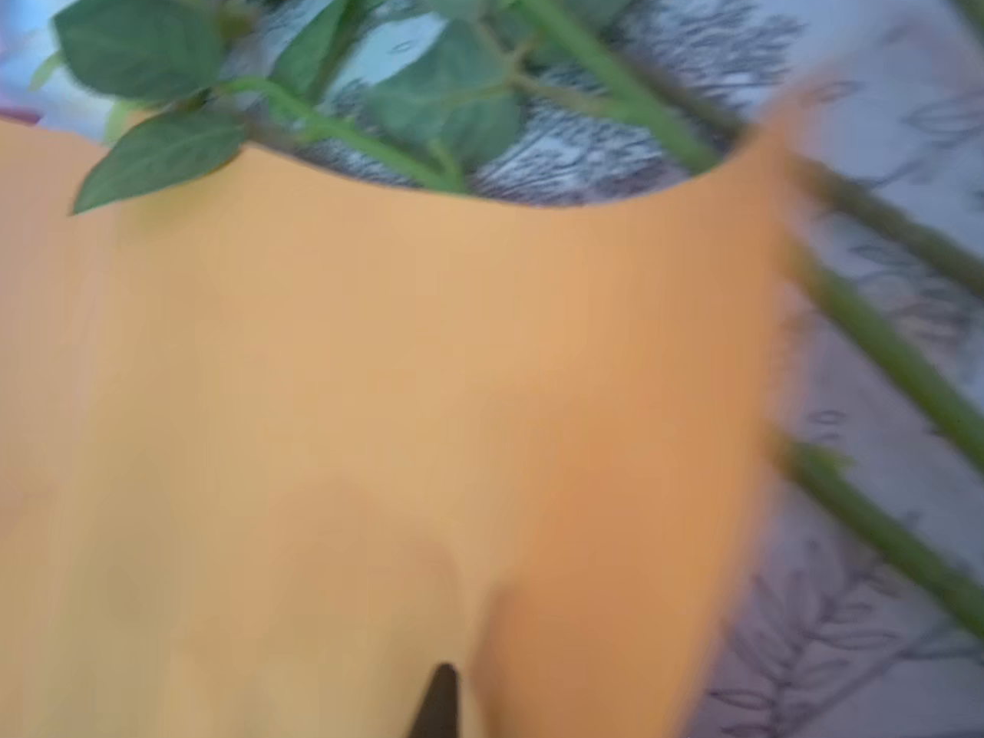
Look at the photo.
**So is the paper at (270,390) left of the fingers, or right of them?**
left

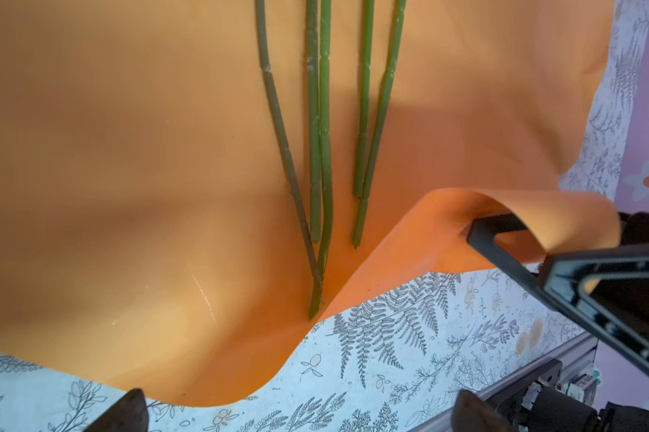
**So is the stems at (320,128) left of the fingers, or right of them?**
right

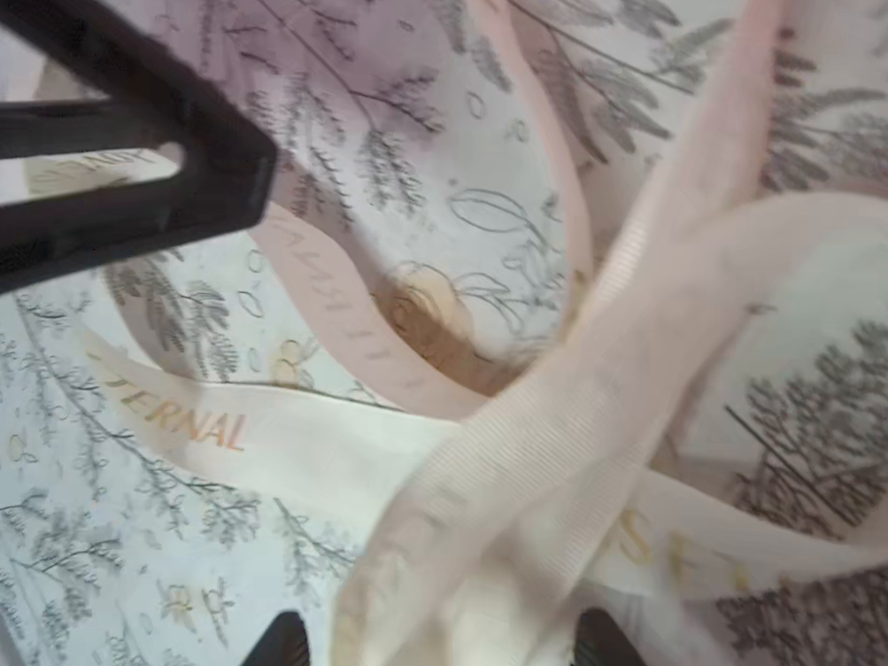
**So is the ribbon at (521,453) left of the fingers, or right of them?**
right

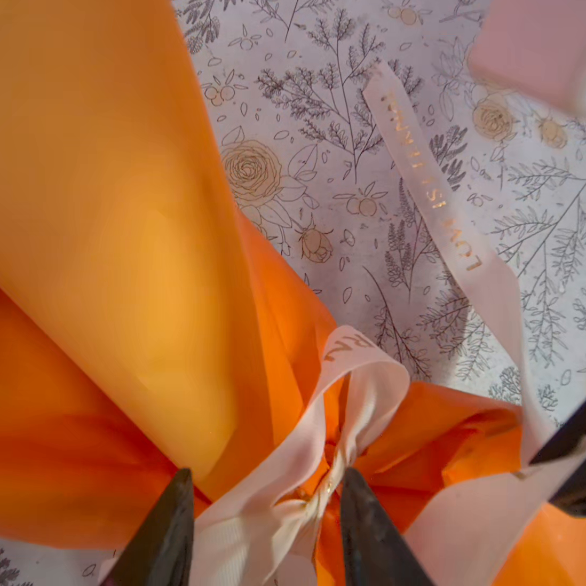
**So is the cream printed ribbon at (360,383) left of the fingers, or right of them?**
right

